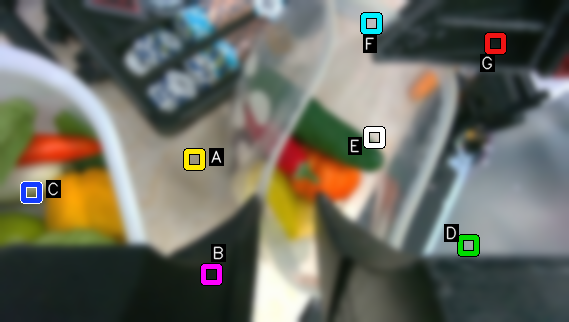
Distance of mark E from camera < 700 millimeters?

Yes

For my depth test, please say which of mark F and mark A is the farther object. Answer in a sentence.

Mark A, it's more distant.

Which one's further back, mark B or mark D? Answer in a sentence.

That's mark D.

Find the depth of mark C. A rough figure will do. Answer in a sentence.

That's 275 millimeters.

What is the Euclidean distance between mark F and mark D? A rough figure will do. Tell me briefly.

Around 450 millimeters.

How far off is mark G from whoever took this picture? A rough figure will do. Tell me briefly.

153 millimeters or so.

